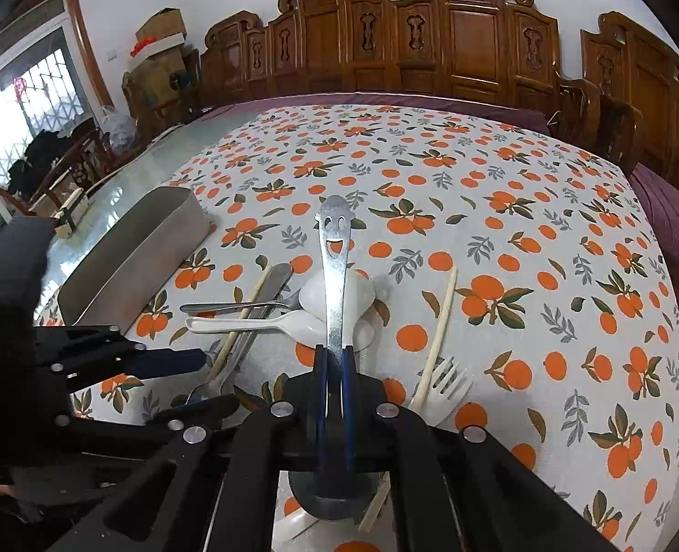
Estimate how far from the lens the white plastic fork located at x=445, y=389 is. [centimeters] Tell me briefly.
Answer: The range from the camera to the white plastic fork located at x=445, y=389 is 15.5 cm.
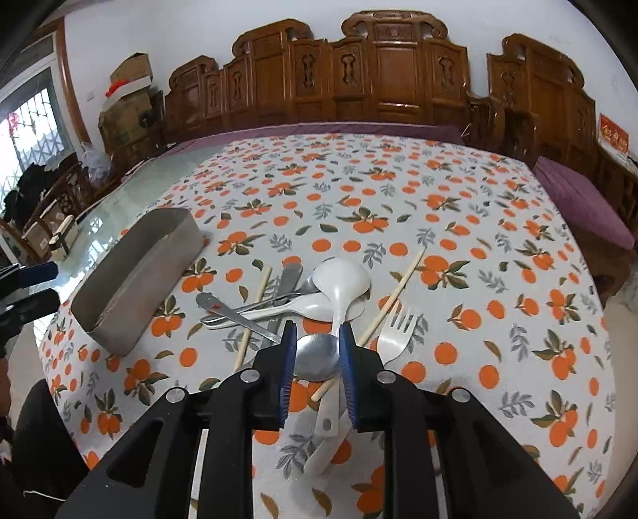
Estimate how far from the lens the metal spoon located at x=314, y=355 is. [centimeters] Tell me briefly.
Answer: The range from the camera to the metal spoon located at x=314, y=355 is 17.0 cm.
